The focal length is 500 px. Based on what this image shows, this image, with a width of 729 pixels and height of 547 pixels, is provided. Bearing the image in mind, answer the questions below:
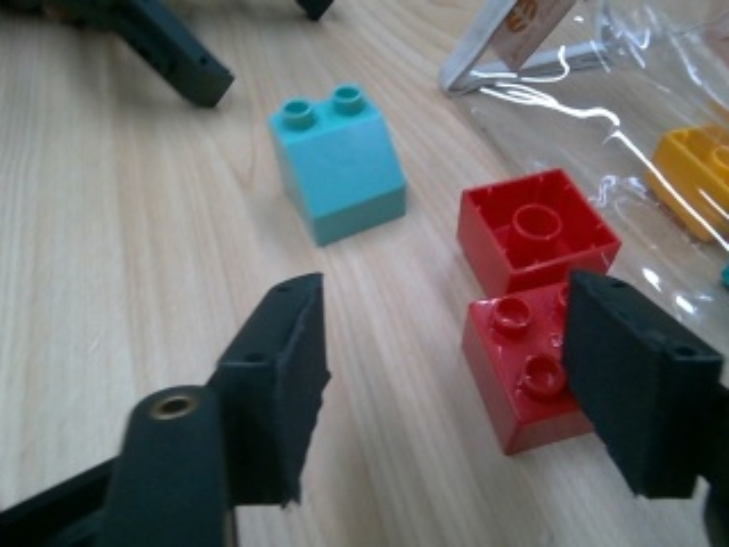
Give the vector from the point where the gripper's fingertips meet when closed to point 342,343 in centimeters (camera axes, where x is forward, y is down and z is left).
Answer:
(2.3, 1.2, 2.4)

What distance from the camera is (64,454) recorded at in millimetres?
121

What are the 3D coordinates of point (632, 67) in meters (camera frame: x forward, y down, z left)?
(0.210, -0.092, -0.119)

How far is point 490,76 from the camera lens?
7.87 inches

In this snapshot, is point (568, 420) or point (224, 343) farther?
point (224, 343)

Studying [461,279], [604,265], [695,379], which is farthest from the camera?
[461,279]

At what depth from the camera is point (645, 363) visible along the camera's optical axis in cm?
6.5

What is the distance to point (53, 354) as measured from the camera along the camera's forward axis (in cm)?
13.8

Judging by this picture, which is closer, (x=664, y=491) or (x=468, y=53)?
(x=664, y=491)

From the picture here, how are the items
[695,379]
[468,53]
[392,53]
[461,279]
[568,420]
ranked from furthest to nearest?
[392,53] → [468,53] → [461,279] → [568,420] → [695,379]

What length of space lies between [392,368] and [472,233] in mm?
42

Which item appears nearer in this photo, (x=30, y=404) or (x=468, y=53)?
(x=30, y=404)

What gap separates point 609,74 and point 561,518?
18.6cm

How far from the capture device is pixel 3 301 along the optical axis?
150 mm

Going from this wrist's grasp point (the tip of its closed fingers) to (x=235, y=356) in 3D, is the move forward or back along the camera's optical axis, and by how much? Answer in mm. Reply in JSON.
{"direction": "back", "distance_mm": 43}

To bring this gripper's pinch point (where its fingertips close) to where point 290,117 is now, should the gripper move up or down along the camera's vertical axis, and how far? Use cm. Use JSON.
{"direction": "up", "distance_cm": 5.1}

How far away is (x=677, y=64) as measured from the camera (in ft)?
0.689

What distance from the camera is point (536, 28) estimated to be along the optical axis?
170 mm

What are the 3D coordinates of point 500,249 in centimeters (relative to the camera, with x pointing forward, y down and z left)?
(12.1, -0.6, -3.4)

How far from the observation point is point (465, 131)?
0.189 m

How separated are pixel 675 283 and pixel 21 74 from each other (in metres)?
0.273

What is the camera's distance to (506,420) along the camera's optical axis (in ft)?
0.350

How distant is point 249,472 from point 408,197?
11.7 cm

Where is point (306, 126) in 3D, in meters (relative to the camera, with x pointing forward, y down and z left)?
(0.146, -0.043, 0.017)

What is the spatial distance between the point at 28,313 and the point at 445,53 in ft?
0.630

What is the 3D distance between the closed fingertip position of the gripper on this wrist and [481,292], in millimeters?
33

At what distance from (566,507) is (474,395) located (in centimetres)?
3.2
